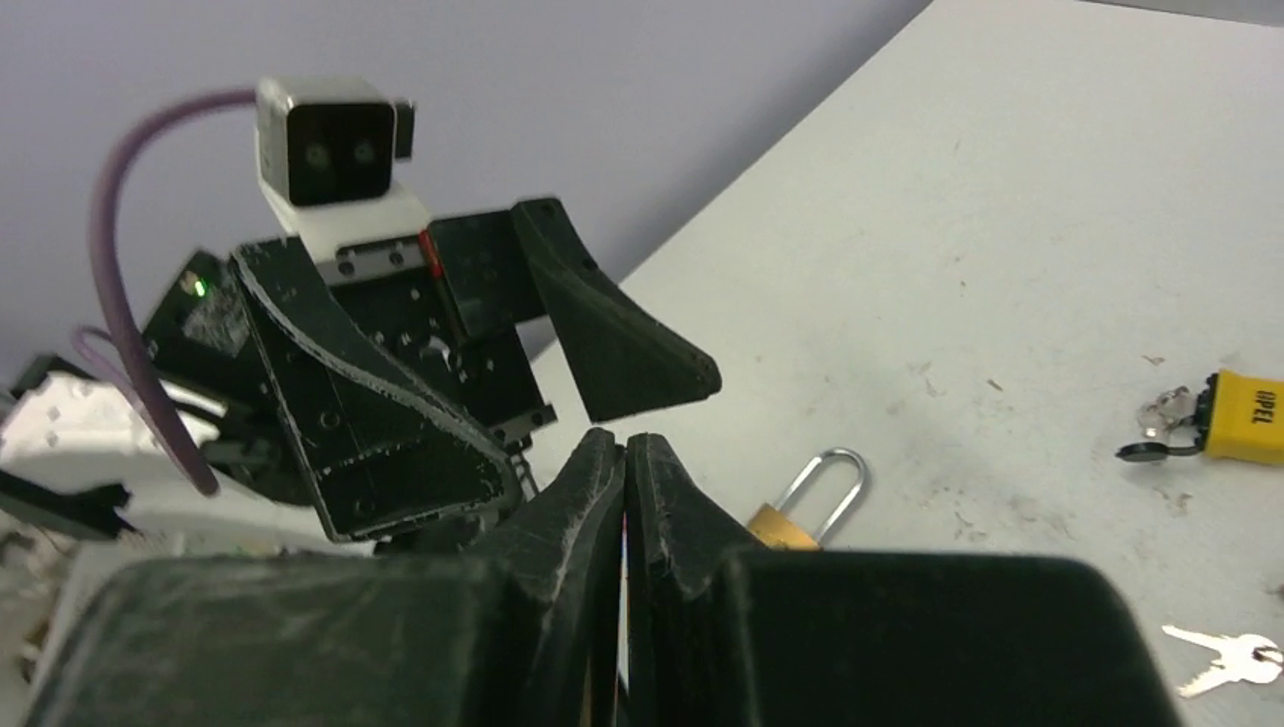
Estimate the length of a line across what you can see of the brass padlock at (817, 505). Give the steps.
Real size: about 4.5 cm
Edge pixels: (793, 481), (835, 523)
Size in pixels = sqrt((835 - 793)^2 + (523 - 481)^2) = 59 px
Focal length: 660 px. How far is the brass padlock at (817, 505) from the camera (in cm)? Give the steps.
Distance = focal length * real size / size in pixels = 660 * 4.5 / 59 = 50.3 cm
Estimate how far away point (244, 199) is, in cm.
59.5
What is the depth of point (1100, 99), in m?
0.545
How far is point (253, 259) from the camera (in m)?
0.201
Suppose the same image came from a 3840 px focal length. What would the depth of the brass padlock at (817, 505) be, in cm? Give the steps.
Distance = focal length * real size / size in pixels = 3840 * 4.5 / 59 = 292.9 cm
